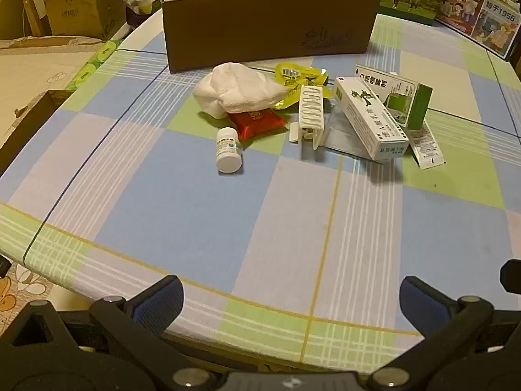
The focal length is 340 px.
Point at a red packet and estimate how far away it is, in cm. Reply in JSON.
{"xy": [257, 122], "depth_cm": 38.9}
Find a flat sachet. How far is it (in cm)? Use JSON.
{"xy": [427, 144], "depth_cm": 41.1}
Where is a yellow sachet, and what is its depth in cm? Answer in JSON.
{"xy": [296, 74], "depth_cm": 48.5}
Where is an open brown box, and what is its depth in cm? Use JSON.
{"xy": [264, 29], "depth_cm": 46.6}
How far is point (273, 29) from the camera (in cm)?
47.0
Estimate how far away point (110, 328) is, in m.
0.074
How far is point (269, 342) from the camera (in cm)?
26.0
